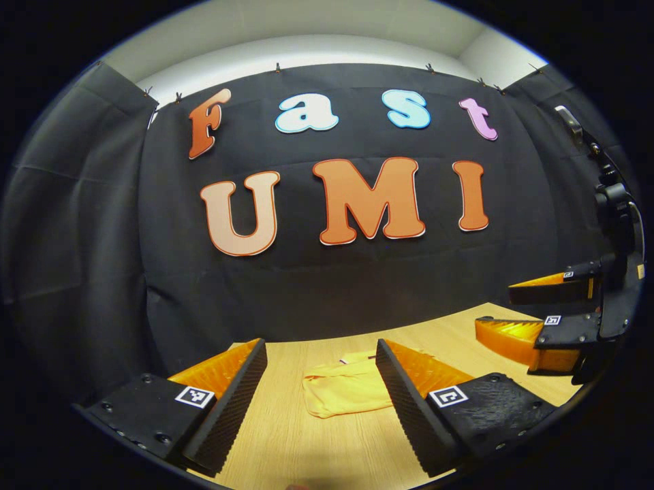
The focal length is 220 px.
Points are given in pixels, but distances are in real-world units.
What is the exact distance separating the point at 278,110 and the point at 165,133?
0.558m

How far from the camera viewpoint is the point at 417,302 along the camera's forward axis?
805 mm

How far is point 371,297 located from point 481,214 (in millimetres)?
574

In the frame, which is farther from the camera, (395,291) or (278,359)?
(395,291)

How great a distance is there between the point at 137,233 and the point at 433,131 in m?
1.342

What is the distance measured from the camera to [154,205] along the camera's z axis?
2.278ft

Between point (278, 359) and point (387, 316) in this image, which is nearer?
point (278, 359)

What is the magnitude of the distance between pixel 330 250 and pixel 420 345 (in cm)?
50.3

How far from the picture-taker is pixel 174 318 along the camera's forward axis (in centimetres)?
70.2

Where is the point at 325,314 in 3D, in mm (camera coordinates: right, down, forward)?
(-3, 294, 780)

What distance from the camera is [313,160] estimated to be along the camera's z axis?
29.28 inches

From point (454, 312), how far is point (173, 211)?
129.5 cm

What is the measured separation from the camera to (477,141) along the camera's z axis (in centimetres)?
64.3

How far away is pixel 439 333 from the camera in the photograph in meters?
0.673

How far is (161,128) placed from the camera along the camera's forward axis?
26.60 inches

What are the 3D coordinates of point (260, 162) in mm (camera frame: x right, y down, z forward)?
(-243, -350, 729)

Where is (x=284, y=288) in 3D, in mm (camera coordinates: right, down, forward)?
(-153, 177, 763)

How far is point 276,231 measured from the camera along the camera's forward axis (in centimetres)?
74.8

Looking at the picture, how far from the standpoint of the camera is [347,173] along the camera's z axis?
742 millimetres

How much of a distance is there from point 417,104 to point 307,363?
48.05 inches
